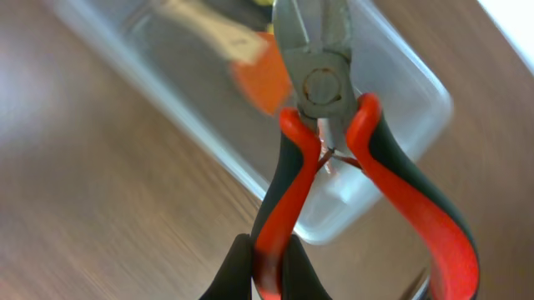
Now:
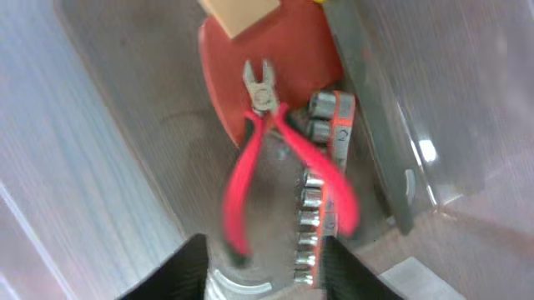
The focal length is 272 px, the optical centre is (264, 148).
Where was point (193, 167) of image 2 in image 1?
[246, 132]
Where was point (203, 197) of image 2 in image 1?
[255, 146]
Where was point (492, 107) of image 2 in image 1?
[389, 55]
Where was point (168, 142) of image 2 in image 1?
[230, 124]
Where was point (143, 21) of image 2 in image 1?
[200, 70]
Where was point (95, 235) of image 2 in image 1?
[208, 182]
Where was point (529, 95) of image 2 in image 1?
[405, 42]
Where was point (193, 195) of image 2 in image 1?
[251, 147]
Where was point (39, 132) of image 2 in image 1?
[168, 138]
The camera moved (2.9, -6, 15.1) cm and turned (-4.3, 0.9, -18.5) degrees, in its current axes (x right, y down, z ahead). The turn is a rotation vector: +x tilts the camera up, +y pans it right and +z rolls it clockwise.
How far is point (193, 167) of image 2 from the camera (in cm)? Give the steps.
In image 1: (246, 132)
Lens distortion: small
With the camera's turn undone = (246, 132) rotated by (4.3, -0.9, 18.5) degrees = (251, 106)
Disparity in y = 106 - 167 = -61 px
Pixels from centre = 106 - 148 = -42 px
Depth = (focal length × move down - pixels from centre × move ahead) / disparity = (272 × (-6) - (-42) × 15.1) / (-61) = (-1632 - (-634.2)) / (-61) = -997.8 / (-61) = 16.4 cm
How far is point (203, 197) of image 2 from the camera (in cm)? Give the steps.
In image 1: (255, 146)
Lens distortion: small
With the camera's turn undone = (255, 146) rotated by (4.3, -0.9, 18.5) degrees = (255, 122)
Disparity in y = 122 - 197 = -75 px
Pixels from centre = 122 - 148 = -26 px
Depth = (focal length × move down - pixels from centre × move ahead) / disparity = (272 × (-6) - (-26) × 15.1) / (-75) = (-1632 - (-392.6)) / (-75) = -1239.4 / (-75) = 16.5 cm
